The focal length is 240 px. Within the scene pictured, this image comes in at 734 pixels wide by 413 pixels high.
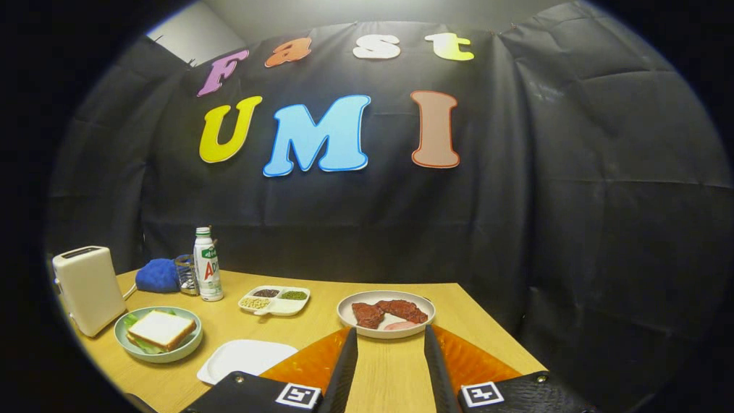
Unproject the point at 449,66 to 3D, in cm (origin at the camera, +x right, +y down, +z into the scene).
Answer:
(27.6, -61.0, 69.0)

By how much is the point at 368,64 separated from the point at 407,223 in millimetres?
668

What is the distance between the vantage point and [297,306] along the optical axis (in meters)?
0.468

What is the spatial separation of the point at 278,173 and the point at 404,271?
0.520 meters

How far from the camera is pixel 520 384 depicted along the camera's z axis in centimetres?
4.7

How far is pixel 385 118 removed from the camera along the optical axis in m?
0.688

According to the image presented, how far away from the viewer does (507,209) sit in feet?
2.004

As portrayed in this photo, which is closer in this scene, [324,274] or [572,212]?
[572,212]

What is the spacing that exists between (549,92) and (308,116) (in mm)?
826

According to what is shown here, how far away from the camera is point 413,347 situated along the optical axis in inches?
12.31

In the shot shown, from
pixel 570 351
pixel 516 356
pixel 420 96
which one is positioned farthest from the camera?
pixel 420 96

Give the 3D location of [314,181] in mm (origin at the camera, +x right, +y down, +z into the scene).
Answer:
(-157, -89, 696)

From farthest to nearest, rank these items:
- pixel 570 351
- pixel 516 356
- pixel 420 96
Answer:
pixel 420 96, pixel 570 351, pixel 516 356

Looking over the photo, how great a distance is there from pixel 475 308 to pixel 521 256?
0.265 meters

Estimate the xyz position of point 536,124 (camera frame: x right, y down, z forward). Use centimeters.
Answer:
(53.9, -34.0, 59.3)

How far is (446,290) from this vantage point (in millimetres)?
594

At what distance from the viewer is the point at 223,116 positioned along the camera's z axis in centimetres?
77.8

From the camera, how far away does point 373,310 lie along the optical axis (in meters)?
0.442

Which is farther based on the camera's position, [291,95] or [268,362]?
[291,95]

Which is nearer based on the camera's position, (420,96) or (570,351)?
(570,351)

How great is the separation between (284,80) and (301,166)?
1.460ft

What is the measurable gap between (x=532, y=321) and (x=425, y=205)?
1.819ft

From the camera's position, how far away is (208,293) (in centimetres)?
45.5
